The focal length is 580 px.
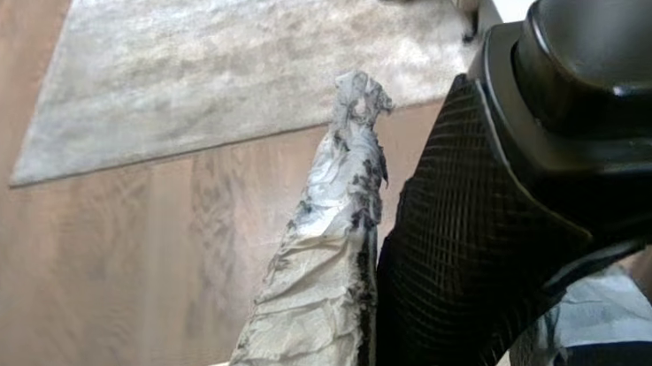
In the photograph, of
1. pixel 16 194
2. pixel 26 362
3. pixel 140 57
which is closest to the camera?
pixel 26 362

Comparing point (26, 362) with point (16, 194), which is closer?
point (26, 362)

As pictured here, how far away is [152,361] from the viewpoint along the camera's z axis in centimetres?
146.0

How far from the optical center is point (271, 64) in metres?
2.228

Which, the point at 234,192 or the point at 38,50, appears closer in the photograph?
the point at 234,192

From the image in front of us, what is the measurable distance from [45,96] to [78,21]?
0.516 meters

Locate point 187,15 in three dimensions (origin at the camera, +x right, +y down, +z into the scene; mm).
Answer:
(-594, -727, 2537)

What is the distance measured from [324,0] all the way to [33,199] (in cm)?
136.4

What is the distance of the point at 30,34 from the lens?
2.602 metres

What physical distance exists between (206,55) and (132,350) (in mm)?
1235

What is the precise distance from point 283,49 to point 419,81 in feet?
1.899

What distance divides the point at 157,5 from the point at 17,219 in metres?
1.190

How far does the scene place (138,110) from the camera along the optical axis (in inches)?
84.35

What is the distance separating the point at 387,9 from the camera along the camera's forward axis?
2.380 m

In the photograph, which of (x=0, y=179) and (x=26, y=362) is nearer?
(x=26, y=362)

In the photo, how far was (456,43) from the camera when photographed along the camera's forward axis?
2.161 metres

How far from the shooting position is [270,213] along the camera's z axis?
5.656 ft

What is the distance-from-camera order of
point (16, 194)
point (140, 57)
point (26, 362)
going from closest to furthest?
point (26, 362)
point (16, 194)
point (140, 57)

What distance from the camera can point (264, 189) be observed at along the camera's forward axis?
70.64 inches

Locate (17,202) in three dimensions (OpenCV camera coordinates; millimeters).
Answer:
(-962, 57, 1908)

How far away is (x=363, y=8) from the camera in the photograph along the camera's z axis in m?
2.403

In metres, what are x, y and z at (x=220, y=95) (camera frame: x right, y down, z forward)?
(-0.378, -0.320, 2.139)

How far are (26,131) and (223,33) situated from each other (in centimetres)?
81.3
